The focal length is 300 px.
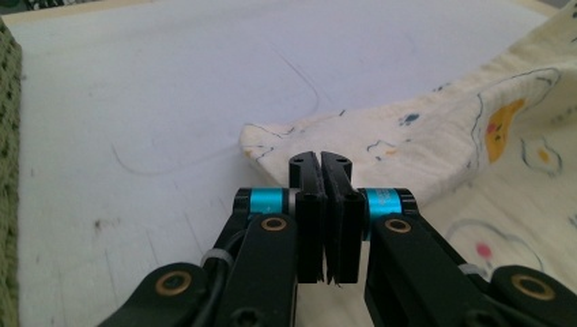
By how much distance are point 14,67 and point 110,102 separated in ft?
0.258

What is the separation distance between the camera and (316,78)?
9.42 inches

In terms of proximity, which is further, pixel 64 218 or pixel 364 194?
pixel 64 218

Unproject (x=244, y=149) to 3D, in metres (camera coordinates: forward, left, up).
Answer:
(0.171, 0.026, 0.008)

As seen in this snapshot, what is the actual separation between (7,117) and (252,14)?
0.728 ft

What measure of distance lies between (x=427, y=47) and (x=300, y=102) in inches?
6.30

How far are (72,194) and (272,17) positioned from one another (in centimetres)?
24.1

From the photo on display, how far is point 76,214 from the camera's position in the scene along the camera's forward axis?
5.94 inches

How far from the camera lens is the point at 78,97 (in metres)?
0.208

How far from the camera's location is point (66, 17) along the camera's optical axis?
0.914 ft

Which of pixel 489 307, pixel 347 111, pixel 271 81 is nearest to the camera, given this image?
pixel 489 307

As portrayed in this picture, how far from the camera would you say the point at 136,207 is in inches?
6.11

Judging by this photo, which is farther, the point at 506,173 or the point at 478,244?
the point at 506,173

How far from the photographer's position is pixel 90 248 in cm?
14.0

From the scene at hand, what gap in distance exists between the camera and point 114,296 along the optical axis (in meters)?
0.128

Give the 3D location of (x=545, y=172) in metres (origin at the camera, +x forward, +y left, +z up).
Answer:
(0.185, -0.162, -0.006)

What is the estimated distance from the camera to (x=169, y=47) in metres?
0.254

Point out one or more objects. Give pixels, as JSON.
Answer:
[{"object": "cloth", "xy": [476, 136]}]
